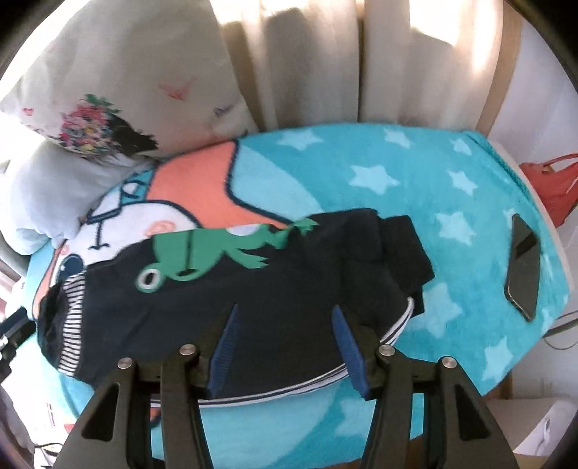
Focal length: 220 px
1. please estimate depth for pixel x=220, y=296
Pixel x=220, y=296 lies at roughly 0.181m from the camera.
2. Give me the depth of the turquoise star blanket at pixel x=415, y=188. If something is missing from the image, reply 'can't see it'.
From the viewpoint of this photo, the turquoise star blanket at pixel x=415, y=188 is 0.236m away.
